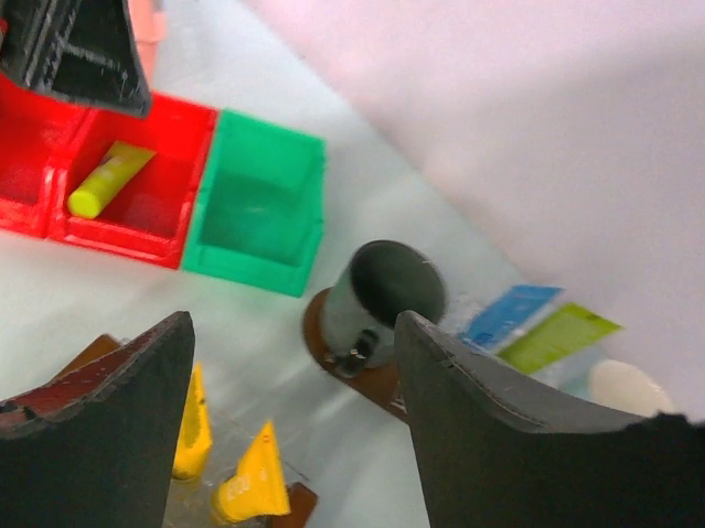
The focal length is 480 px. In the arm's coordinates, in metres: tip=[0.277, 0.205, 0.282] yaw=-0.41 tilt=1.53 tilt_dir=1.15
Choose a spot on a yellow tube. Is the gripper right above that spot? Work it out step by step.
Yellow tube: at (249, 495)
Spot straight below the gripper: (205, 492)
Error right in the picture ~ 0.016 m
Error up in the picture ~ -0.021 m
Picture right, in the arm's axes = (cos(yaw), sin(yaw)) = (cos(-0.41), sin(-0.41)) = (0.917, -0.399)
Picture up, in the arm's axes = (-sin(yaw), cos(yaw)) = (0.399, 0.917)
Move = error right * picture right + error up * picture up = 0.016 * (0.917, -0.399) + (-0.021) * (0.399, 0.917) = (0.006, -0.026) m
Goal = tip + move = (0.277, 0.205) + (0.006, -0.026) = (0.283, 0.179) m
Distance to move = sqrt(0.006**2 + (-0.026)**2) = 0.027 m
Lined up (within 0.02 m)? 0.027 >= 0.02, so no
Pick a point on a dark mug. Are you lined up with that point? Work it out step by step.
Dark mug: at (388, 284)
Spot straight below the gripper: (205, 492)
Error right in the picture ~ 0.145 m
Error up in the picture ~ 0.175 m
Picture right, in the arm's axes = (cos(yaw), sin(yaw)) = (cos(-0.41), sin(-0.41)) = (0.917, -0.399)
Picture up, in the arm's axes = (-sin(yaw), cos(yaw)) = (0.399, 0.917)
Move = error right * picture right + error up * picture up = 0.145 * (0.917, -0.399) + 0.175 * (0.399, 0.917) = (0.203, 0.103) m
Goal = tip + move = (0.277, 0.205) + (0.203, 0.103) = (0.480, 0.308) m
Distance to move = sqrt(0.203**2 + 0.103**2) = 0.228 m
Lined up (within 0.02 m)? 0.228 >= 0.02, so no
